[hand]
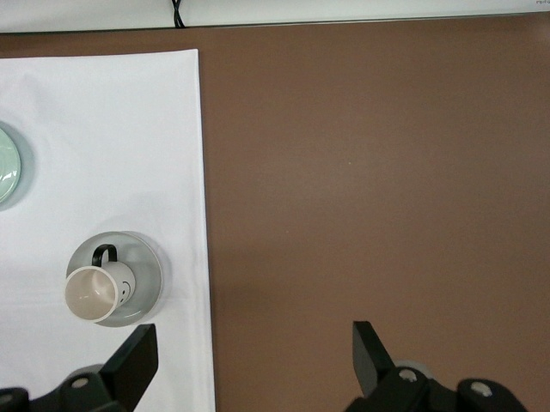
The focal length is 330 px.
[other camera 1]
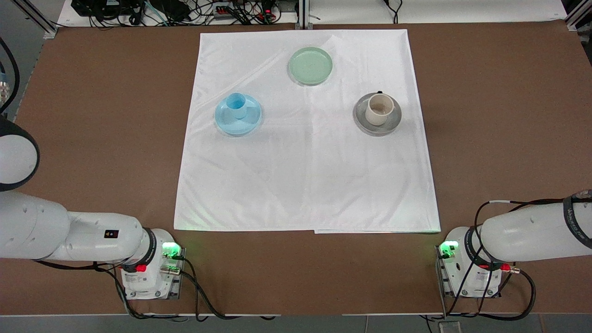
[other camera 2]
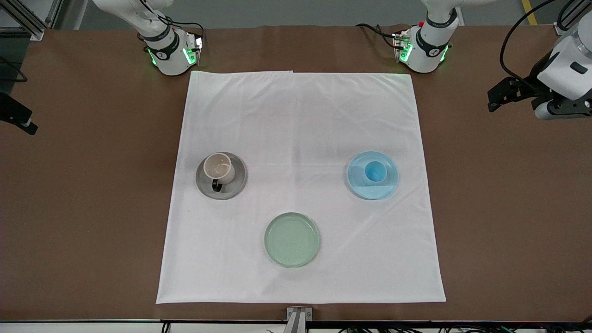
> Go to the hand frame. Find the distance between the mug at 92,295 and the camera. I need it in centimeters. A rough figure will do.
64 centimetres
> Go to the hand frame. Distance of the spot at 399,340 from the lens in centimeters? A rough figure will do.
64 centimetres
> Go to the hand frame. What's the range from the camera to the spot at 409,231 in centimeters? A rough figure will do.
65 centimetres
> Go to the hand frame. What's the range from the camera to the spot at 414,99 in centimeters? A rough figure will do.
65 centimetres
